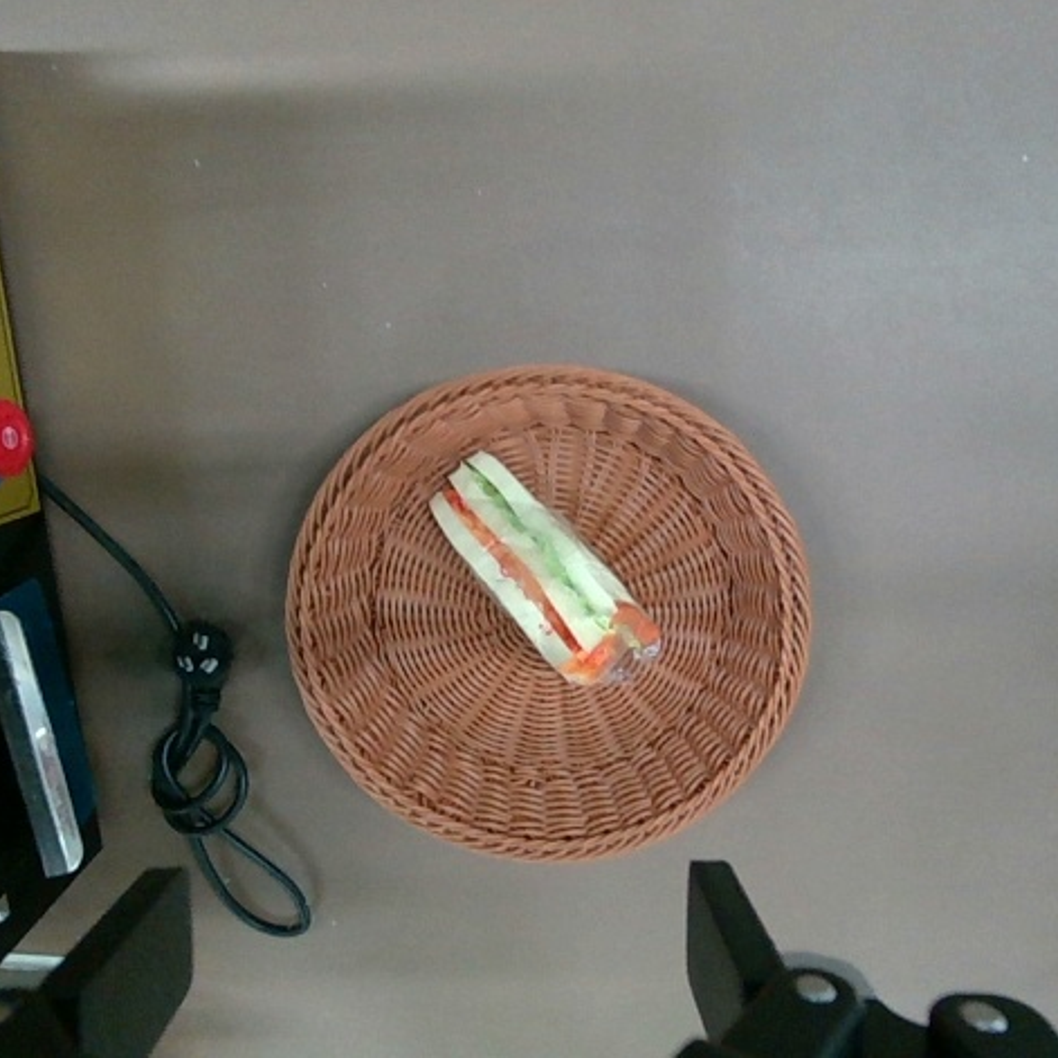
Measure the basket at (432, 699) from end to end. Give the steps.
True size ≈ 29.3 cm
Endpoints: (288, 613), (809, 613)
Apparent size = 809 − 288 = 521 px
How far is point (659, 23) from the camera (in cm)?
47.2
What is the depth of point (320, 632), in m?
0.499
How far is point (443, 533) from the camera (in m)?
0.518
